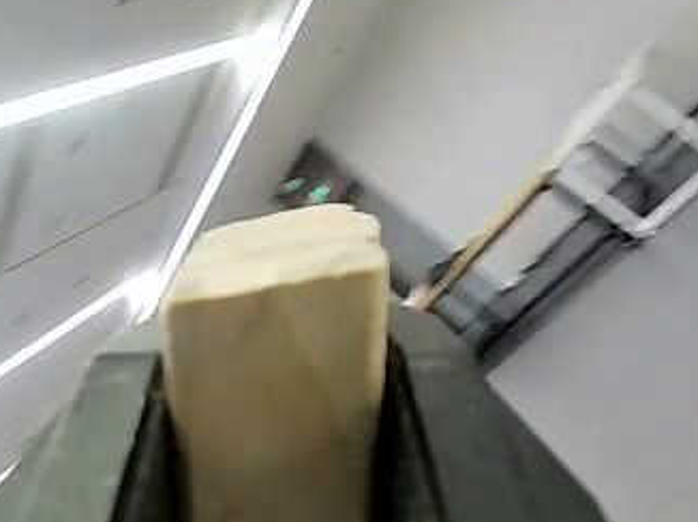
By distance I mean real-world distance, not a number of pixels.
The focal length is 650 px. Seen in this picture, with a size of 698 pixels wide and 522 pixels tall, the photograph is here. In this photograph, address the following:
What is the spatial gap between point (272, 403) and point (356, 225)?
0.079 ft

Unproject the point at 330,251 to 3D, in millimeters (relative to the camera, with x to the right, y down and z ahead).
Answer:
(-2, -1, 72)

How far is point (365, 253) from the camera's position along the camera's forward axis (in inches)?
2.83

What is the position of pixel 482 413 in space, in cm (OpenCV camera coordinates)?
(1.4, 1.6, 6.9)

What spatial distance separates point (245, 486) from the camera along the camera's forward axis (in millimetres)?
73

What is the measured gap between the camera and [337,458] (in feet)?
0.24

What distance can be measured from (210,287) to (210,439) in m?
0.02

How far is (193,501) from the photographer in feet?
0.24

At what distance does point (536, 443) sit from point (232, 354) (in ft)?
0.11

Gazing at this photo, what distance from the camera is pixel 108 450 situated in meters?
0.06

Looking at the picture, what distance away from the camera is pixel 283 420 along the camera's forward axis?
7.2 centimetres

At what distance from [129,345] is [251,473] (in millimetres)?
22

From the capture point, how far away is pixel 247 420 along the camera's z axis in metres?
0.07

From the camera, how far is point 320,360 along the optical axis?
71 millimetres

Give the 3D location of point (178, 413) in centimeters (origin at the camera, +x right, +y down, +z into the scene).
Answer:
(-1.9, 1.7, 7.1)

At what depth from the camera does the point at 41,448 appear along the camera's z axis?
6.4 cm
